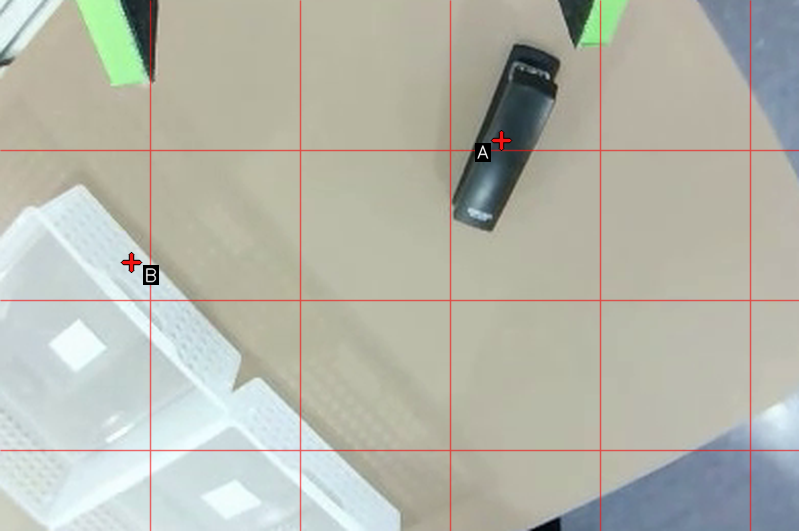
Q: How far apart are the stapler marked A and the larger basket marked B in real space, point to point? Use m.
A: 0.294 m
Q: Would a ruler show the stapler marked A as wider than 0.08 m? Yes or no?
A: no
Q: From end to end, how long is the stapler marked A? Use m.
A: 0.119 m
